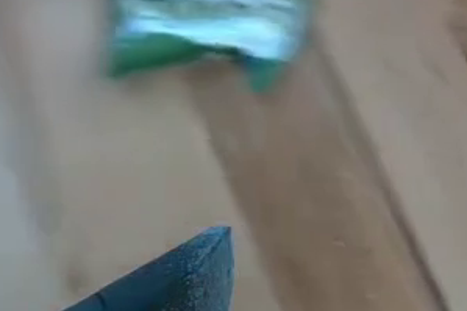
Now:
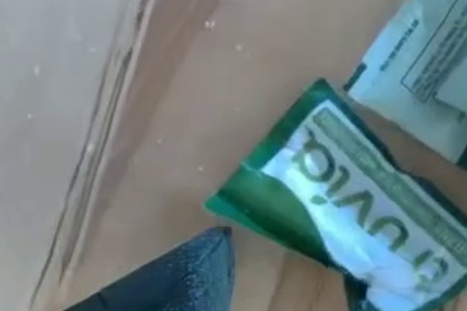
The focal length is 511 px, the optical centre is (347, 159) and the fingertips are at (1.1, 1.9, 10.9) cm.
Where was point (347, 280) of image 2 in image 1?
[231, 55]
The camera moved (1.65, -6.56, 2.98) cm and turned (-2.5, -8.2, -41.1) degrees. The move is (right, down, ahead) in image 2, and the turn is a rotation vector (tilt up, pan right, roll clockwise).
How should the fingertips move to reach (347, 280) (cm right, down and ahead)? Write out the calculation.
In image 1: (231, 55)
Lens distortion: small
With the camera's turn undone = (231, 55) rotated by (2.5, 8.2, 41.1) degrees = (403, 9)
Parallax in y = 9 - 280 = -271 px
Pixels from centre = 9 - 159 = -150 px
Depth = (focal length * move down - pixels from centre * move ahead) / parallax = (511 * (-6.56) - (-150) * 2.98) / (-271) = (-3352.16 - (-447)) / (-271) = -2905.16 / (-271) = 10.7 cm
Right of the camera = (x - centre x) * depth / focal length = (347 - 347) * 10.7 / 511 = 0.0 cm
Down from the camera = (y - centre y) * depth / focal length = (280 - 159) * 10.7 / 511 = 2.5 cm
Offset = (right, down, depth) - fingertips = (0.0, 2.5, 10.7) - (1.1, 1.9, 10.9) = (-1.1, 0.6, -0.2) cm
Between the fingers? yes
